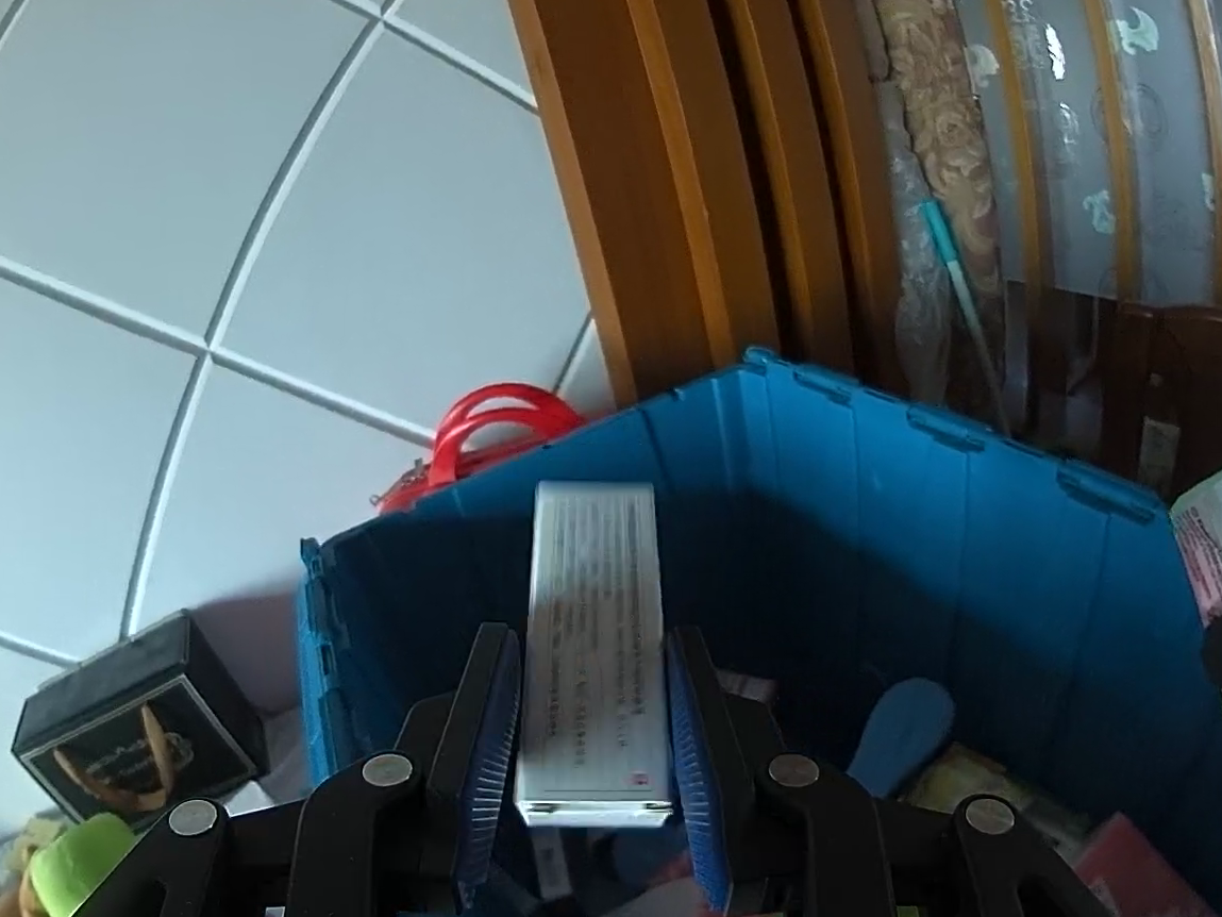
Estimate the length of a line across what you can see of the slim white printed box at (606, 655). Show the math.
Real size ≈ 2.5 cm
Opposite edges: (524, 655), (665, 655)
Size in pixels = 665 − 524 = 141 px
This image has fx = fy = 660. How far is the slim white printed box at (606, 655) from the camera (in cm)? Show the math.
Depth = focal length × real size / size in pixels = 660 × 2.5 / 141 = 11.7 cm
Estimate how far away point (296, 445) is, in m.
0.694
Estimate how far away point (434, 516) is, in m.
0.480
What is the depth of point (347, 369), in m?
0.700
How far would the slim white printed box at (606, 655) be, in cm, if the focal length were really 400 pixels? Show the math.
Depth = focal length × real size / size in pixels = 400 × 2.5 / 141 = 7.1 cm
